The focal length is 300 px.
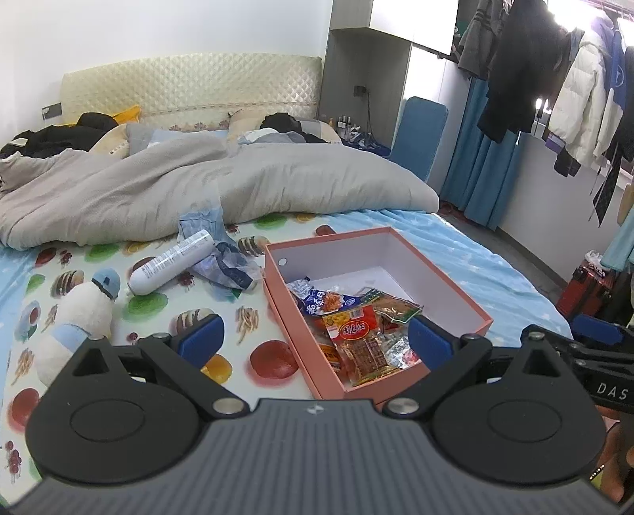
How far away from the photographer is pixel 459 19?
1.54 metres

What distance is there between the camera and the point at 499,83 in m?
1.01

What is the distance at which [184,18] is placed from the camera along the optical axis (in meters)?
1.33

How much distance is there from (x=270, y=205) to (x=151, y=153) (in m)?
0.41

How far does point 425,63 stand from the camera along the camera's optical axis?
1.67 meters

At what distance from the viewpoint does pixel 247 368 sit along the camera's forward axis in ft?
1.54

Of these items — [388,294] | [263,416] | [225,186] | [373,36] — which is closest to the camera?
[263,416]

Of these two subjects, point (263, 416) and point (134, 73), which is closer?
point (263, 416)

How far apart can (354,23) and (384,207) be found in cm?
138.1

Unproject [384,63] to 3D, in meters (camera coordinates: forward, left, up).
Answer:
(1.811, -0.491, 1.353)

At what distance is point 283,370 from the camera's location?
477mm

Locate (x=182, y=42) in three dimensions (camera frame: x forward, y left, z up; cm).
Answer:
(142.3, 87.2, 133.4)

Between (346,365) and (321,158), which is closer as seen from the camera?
(346,365)

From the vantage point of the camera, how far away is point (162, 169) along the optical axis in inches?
30.64

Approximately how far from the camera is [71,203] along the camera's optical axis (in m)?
0.58

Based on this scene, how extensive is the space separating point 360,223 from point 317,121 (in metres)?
1.13

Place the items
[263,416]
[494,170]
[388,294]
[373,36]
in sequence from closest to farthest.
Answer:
[263,416] < [388,294] < [373,36] < [494,170]

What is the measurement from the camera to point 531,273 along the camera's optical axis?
182.5cm

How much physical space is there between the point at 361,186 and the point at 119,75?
166.2cm

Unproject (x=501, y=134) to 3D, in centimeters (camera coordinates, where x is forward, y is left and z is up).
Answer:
(127.4, -98.6, 61.1)

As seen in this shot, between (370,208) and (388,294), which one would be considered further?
(370,208)

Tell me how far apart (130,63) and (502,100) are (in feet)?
6.87

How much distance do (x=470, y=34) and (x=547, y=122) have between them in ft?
2.14
